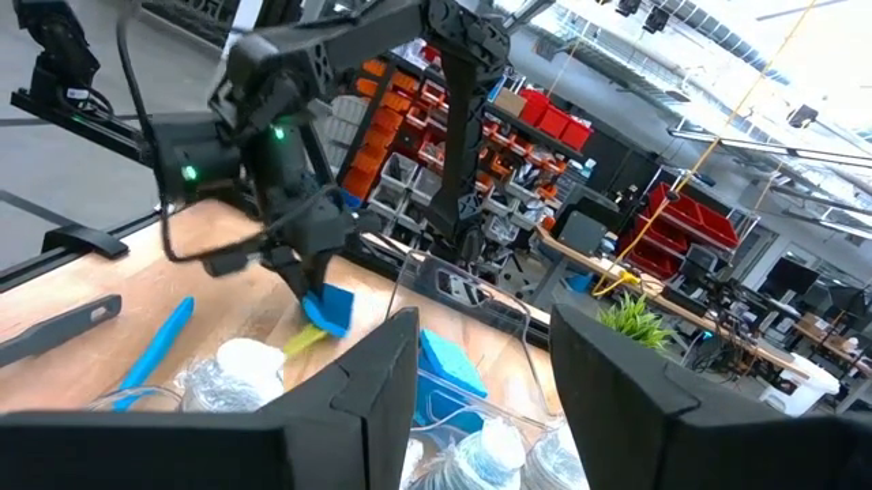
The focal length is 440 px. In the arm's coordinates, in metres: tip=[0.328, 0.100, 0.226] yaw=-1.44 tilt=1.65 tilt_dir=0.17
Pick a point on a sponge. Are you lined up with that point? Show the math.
Sponge: pixel (327, 312)
Going straight down, the gripper lands: below the image
Offset right in the image ≈ -0.056 m
Offset up in the image ≈ 0.347 m
Image right, in the arm's axes = (cos(yaw), sin(yaw)) = (cos(-1.44), sin(-1.44)) = (0.130, -0.991)
Image up, in the arm's axes = (-sin(yaw), cos(yaw)) = (0.991, 0.130)
Move = offset right * image right + offset up * image up = -0.056 * (0.130, -0.991) + 0.347 * (0.991, 0.130) = (0.337, 0.101) m
New position = tip + move = (0.328, 0.100) + (0.337, 0.101) = (0.665, 0.201) m
Length of the move = sqrt(0.337^2 + 0.101^2) = 0.352 m
Lined up (within 0.02 m)? 0.352 >= 0.02, so no
